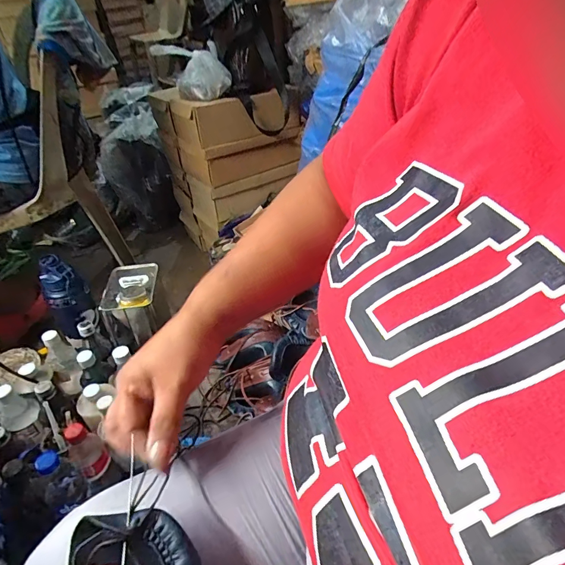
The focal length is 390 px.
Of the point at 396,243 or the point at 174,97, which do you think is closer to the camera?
the point at 396,243

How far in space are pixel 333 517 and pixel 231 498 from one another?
0.427 ft

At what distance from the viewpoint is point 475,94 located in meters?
0.169

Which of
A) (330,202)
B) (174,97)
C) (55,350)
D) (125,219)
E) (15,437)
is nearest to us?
(330,202)

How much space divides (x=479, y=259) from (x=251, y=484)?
0.250 m

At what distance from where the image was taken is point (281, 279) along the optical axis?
345mm

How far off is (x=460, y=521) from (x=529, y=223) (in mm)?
109

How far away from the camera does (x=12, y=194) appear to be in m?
0.808

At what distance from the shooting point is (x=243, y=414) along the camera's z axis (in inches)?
30.69

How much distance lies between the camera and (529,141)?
0.149m

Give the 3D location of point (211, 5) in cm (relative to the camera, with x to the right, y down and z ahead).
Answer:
(-17.9, -70.0, 97.8)

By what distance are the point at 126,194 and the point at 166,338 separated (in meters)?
1.288

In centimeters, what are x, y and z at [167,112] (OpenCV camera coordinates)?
(-33.0, -48.7, 111.2)

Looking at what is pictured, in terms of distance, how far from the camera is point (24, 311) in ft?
3.317

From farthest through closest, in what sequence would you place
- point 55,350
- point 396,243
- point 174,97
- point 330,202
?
1. point 174,97
2. point 55,350
3. point 330,202
4. point 396,243

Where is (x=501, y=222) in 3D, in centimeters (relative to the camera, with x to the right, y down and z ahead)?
(8.8, -2.4, 15.6)

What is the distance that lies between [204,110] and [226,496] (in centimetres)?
90.1

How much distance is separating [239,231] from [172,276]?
0.965ft

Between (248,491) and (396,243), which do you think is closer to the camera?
(396,243)

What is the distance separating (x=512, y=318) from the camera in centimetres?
14.4

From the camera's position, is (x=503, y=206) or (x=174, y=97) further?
(x=174, y=97)

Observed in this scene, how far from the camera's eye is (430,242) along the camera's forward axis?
0.173 metres

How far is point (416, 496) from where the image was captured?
0.456ft
